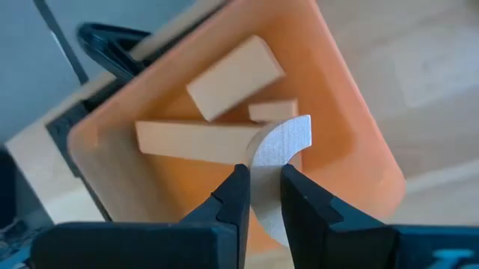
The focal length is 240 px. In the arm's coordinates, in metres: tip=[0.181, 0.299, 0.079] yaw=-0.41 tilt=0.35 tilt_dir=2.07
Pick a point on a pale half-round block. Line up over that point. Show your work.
Pale half-round block: at (278, 146)
Going straight down, the gripper lands at: (264, 179)
Error right in the picture ~ 0.007 m
Error up in the picture ~ 0.015 m
Picture right, in the arm's axes = (cos(yaw), sin(yaw)) = (cos(-0.41), sin(-0.41)) = (0.917, -0.399)
Picture up, in the arm's axes = (-sin(yaw), cos(yaw)) = (0.399, 0.917)
Move = error right * picture right + error up * picture up = 0.007 * (0.917, -0.399) + 0.015 * (0.399, 0.917) = (0.012, 0.011) m
New position = tip + move = (0.181, 0.299) + (0.012, 0.011) = (0.193, 0.310) m
Length of the move = sqrt(0.012**2 + 0.011**2) = 0.016 m
Lined up already (within 0.02 m)? 0.016 < 0.02, so yes
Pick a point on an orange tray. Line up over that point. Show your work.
Orange tray: at (344, 112)
Going straight down, the gripper lands at: (264, 179)
Error right in the picture ~ 0.042 m
Error up in the picture ~ 0.027 m
Picture right, in the arm's axes = (cos(yaw), sin(yaw)) = (cos(-0.41), sin(-0.41)) = (0.917, -0.399)
Picture up, in the arm's axes = (-sin(yaw), cos(yaw)) = (0.399, 0.917)
Move = error right * picture right + error up * picture up = 0.042 * (0.917, -0.399) + 0.027 * (0.399, 0.917) = (0.049, 0.008) m
New position = tip + move = (0.181, 0.299) + (0.049, 0.008) = (0.230, 0.307) m
Length of the move = sqrt(0.049**2 + 0.008**2) = 0.050 m
Lined up already (within 0.02 m)? 0.050 >= 0.02, so no
